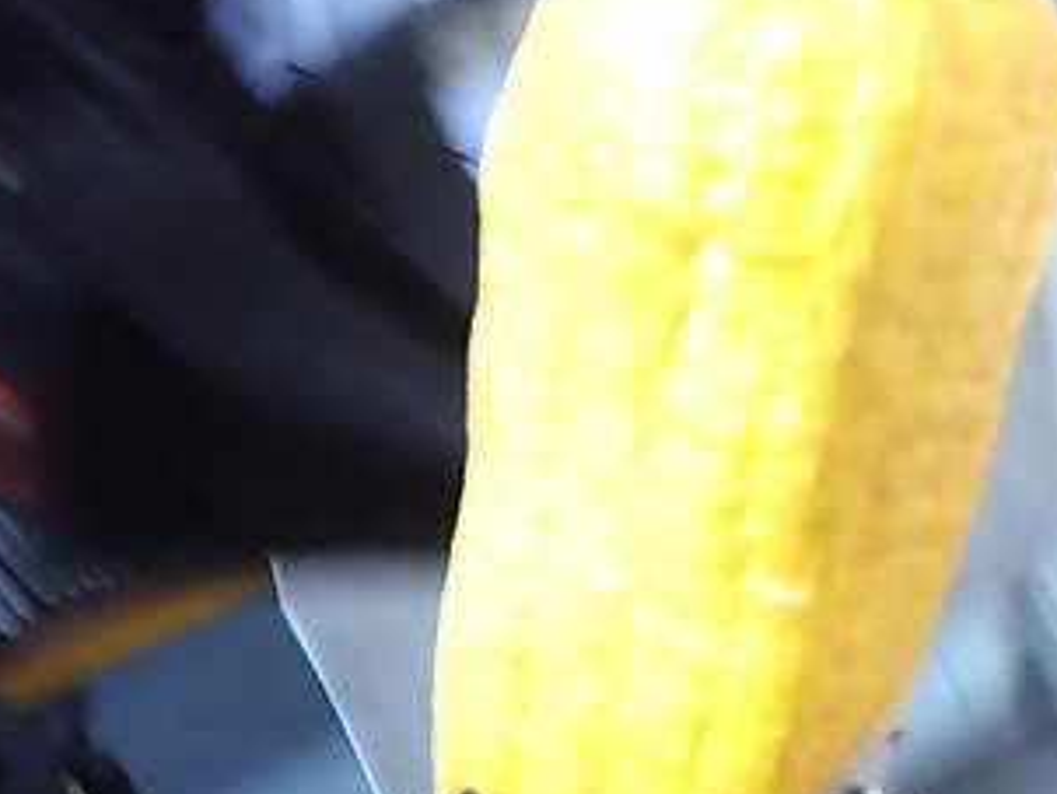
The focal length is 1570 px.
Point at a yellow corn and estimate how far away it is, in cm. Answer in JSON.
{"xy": [740, 397], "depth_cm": 10.2}
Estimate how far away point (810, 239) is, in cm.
9.8
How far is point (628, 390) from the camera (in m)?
0.10
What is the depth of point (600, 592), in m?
0.11
